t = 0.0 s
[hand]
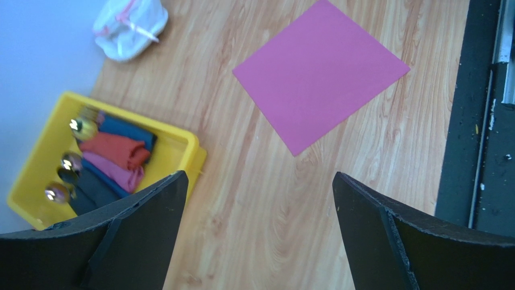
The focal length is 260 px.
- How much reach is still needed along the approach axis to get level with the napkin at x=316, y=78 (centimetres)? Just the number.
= 26.2
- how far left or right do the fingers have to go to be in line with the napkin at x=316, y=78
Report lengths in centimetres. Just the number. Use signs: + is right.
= +8.5
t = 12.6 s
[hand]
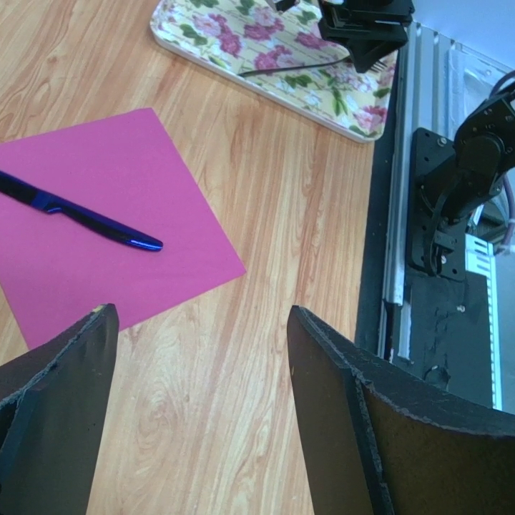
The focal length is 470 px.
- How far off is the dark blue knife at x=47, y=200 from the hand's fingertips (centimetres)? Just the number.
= 29.9
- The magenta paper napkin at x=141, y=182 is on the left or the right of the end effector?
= left
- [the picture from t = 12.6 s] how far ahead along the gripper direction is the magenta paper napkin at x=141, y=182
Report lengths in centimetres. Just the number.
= 26.1
